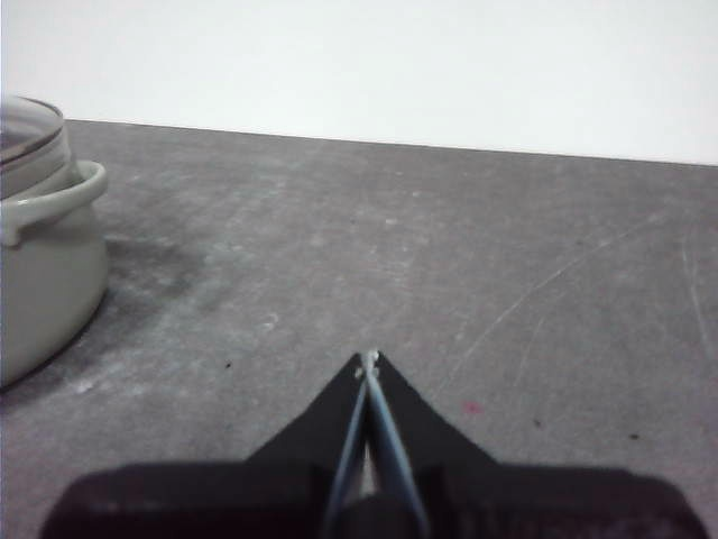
Input: closest to cam between point (574, 294) and point (603, 412)? Answer in a sentence.
Output: Comparing point (574, 294) and point (603, 412), the smaller distance from the camera belongs to point (603, 412).
Input: Find out if point (461, 267) is farther than 20 centimeters from the camera
Return a boolean.
Output: True
Input: Which is nearer to the camera, would you say: point (265, 121) or point (341, 221)? Answer in a sentence.
Output: When point (265, 121) and point (341, 221) are compared by distance to the camera, the closer is point (341, 221).
Input: Depth check: which is nearer the camera, point (221, 259) or point (29, 460)? Answer in a sentence.
Output: Comparing point (221, 259) with point (29, 460), the nearer to the camera is point (29, 460).
